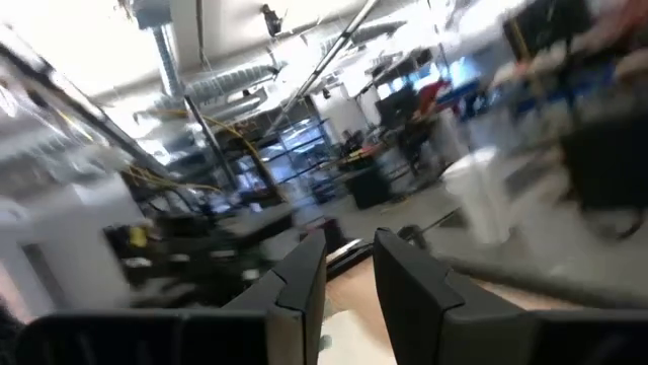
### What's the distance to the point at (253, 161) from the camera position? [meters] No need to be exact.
1.6 m

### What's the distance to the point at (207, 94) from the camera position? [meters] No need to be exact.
4.7 m

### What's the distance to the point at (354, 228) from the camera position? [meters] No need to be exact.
4.3 m

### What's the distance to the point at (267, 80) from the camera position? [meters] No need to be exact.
5.1 m

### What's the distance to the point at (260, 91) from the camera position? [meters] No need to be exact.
5.2 m

